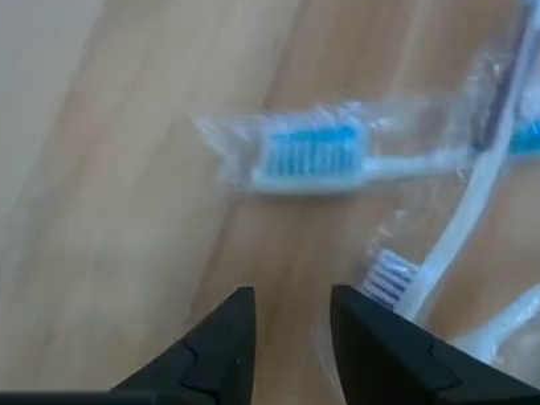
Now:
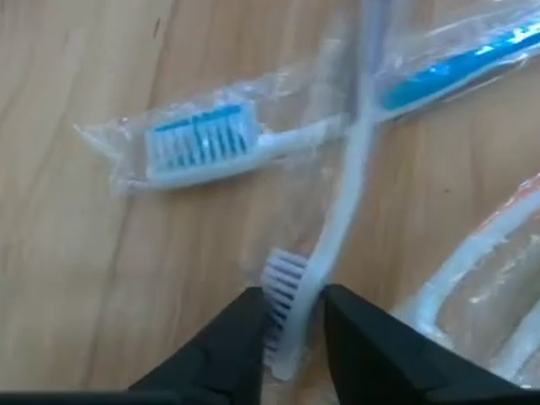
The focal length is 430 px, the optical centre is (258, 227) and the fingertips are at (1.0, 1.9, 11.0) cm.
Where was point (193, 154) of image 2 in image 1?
[304, 165]
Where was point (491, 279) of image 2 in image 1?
out of view
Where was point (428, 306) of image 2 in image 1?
[489, 339]
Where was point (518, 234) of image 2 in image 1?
out of view
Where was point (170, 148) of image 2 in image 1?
[282, 156]
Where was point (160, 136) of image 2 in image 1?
[276, 143]
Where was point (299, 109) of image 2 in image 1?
[413, 139]
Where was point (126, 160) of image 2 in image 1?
[235, 161]
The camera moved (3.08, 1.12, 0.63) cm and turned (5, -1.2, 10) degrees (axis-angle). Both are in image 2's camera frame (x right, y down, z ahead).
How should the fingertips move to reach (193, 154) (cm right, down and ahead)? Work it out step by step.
In image 1: (304, 165)
Lens distortion: small
With the camera's turn undone = (304, 165) rotated by (-5, 1.2, -10) degrees = (304, 195)
Disparity in x = 304 - 193 = 111 px
Pixels from centre = 304 - 258 = 46 px
Depth = (focal length * move right - pixels from centre * move ahead) / disparity = (430 * 3.08 - 46 * 0.63) / 111 = (1324.4 - 28.98) / 111 = 1295.42 / 111 = 11.7 cm
Right of the camera = (x - centre x) * depth / focal length = (193 - 258) * 11.7 / 430 = -1.8 cm
Down from the camera = (y - centre y) * depth / focal length = (154 - 227) * 11.7 / 430 = -2.0 cm
Offset = (right, down, depth) - fingertips = (-1.8, -2.0, 11.7) - (1.0, 1.9, 11.0) = (-2.8, -3.9, 0.7) cm
If I closed now, would that point be between the fingertips? no
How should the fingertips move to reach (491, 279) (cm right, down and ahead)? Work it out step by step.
In image 1: out of view, so can't triangulate
Estimated depth: about 11.7 cm
Right of the camera = (x - centre x) * depth / focal length = (491 - 258) * 11.7 / 430 = 6.3 cm
Down from the camera = (y - centre y) * depth / focal length = (279 - 227) * 11.7 / 430 = 1.4 cm
Offset = (right, down, depth) - fingertips = (6.3, 1.4, 11.7) - (1.0, 1.9, 11.0) = (5.3, -0.5, 0.7) cm
If I closed now, would that point be between the fingertips? no
